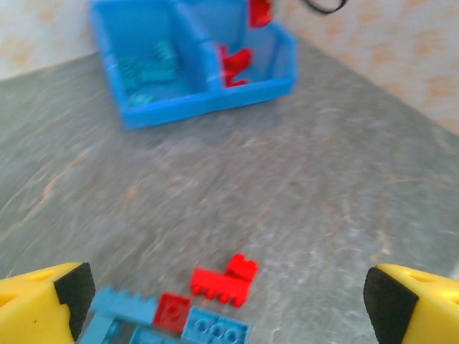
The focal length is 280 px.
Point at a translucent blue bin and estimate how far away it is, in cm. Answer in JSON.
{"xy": [128, 26], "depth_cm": 52.5}
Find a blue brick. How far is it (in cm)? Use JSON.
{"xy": [104, 329], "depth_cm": 26.8}
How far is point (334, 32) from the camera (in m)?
0.699
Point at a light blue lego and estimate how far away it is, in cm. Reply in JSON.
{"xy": [126, 307], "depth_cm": 28.0}
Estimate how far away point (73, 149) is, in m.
0.427
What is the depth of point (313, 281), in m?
0.348
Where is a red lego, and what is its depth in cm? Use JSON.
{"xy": [171, 315], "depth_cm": 29.0}
